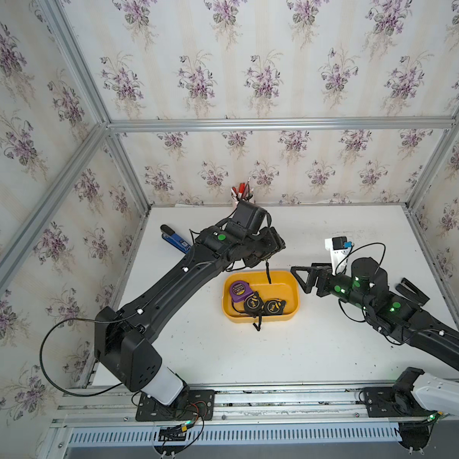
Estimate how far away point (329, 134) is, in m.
1.035
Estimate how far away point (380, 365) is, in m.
0.817
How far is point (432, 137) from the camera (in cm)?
102.5
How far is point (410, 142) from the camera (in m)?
1.053
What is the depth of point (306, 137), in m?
1.046
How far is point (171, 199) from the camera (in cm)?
123.7
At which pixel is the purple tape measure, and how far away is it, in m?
(238, 289), 0.934 m
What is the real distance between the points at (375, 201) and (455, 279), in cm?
44.7
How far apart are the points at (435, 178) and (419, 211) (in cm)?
16.4
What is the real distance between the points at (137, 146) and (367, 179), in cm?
93.0
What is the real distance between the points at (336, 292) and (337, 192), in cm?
67.8
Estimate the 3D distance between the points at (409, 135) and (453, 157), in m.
0.175
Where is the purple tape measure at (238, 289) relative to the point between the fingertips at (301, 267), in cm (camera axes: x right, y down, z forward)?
-19.0, 9.9, 18.4
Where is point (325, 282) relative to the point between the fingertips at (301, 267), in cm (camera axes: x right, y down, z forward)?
4.4, 2.4, -9.6
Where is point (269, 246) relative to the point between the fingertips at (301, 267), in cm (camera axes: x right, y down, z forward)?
-8.7, -5.9, -6.1
